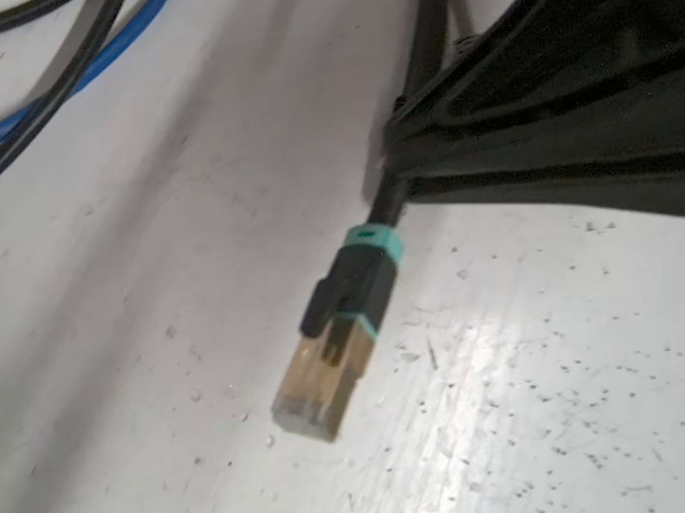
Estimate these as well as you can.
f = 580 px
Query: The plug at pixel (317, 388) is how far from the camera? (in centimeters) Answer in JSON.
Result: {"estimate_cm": 10.6}
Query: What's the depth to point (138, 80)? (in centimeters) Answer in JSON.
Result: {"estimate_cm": 20.9}
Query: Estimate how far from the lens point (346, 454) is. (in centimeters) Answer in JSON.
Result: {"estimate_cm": 20.7}
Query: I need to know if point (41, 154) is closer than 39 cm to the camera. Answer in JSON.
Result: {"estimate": true}
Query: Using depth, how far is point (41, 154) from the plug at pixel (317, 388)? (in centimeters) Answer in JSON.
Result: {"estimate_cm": 14.5}
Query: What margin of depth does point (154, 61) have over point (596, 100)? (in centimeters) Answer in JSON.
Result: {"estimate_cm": 9.4}
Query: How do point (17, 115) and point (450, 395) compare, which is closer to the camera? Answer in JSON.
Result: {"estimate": "point (17, 115)"}
